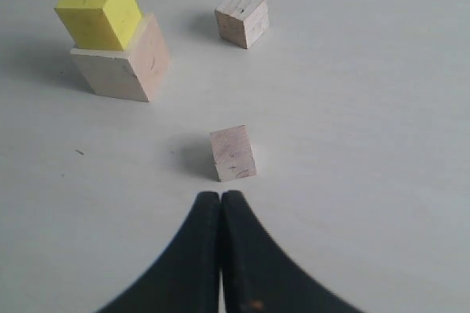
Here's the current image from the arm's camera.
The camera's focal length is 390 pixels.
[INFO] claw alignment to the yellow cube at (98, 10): 117mm left / 31mm up
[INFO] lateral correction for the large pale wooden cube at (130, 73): left
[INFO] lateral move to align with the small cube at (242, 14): 37mm right
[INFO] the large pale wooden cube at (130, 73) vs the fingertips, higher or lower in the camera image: higher
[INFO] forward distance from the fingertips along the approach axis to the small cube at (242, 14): 402mm
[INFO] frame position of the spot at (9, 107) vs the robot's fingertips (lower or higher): higher
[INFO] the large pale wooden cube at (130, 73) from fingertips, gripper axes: 97mm left / 44mm down / 344mm forward
